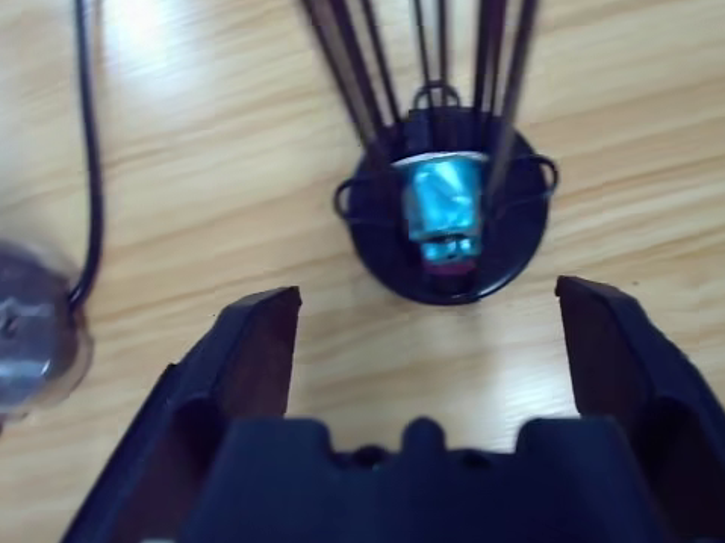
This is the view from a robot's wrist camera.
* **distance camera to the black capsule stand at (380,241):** 0.25 meters
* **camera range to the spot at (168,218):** 0.29 meters
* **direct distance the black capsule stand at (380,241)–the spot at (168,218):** 0.13 meters
